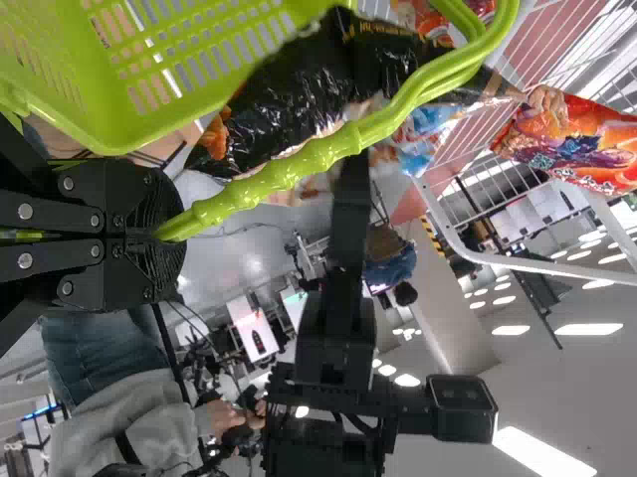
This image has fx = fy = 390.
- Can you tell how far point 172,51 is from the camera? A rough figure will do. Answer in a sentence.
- Along the camera's viewing axis, point 172,51 is 13 in out.
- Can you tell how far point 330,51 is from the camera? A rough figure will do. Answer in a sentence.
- Along the camera's viewing axis, point 330,51 is 8 in out.
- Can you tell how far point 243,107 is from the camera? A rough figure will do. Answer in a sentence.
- Along the camera's viewing axis, point 243,107 is 8 in out.
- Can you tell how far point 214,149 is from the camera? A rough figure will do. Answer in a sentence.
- Along the camera's viewing axis, point 214,149 is 8 in out.
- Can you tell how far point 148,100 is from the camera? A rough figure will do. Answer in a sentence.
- Along the camera's viewing axis, point 148,100 is 13 in out.
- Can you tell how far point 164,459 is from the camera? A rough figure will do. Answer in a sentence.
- Along the camera's viewing axis, point 164,459 is 38 in out.
